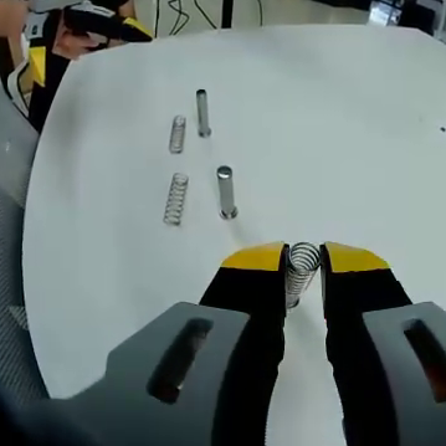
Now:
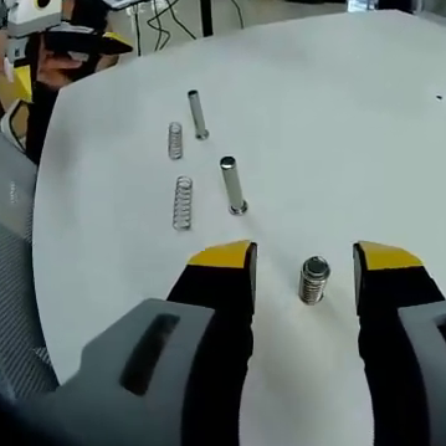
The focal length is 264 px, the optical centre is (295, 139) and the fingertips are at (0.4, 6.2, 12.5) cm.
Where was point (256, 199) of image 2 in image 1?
[246, 204]
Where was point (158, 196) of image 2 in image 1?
[153, 189]
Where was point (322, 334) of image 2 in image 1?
[293, 338]
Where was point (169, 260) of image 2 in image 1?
[156, 254]
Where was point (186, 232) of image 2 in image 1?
[176, 228]
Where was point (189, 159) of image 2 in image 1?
[188, 155]
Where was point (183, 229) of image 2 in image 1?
[173, 224]
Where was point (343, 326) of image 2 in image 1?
[313, 330]
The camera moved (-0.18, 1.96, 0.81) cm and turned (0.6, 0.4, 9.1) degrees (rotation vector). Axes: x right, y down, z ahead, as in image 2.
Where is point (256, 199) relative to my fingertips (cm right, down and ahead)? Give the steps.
In image 1: (246, 204)
Lens distortion: too large to triangulate
Depth by eye ≈ 24.0 cm
Right of the camera ≈ -3.6 cm
Down from the camera ≈ 5.6 cm
From the fingertips = (right, down, depth) - fingertips = (-3.6, 5.6, 24.0) - (0.4, 6.2, 12.5) = (-4.0, -0.6, 11.5) cm
Would closing now pinch that exact spot? no
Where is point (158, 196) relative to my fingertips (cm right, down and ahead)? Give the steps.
In image 1: (153, 189)
Lens distortion: too large to triangulate
Depth by eye ≈ 23.2 cm
Right of the camera ≈ -13.6 cm
Down from the camera ≈ 5.7 cm
From the fingertips = (right, down, depth) - fingertips = (-13.6, 5.7, 23.2) - (0.4, 6.2, 12.5) = (-14.0, -0.5, 10.7) cm
Would closing now pinch that exact spot? no
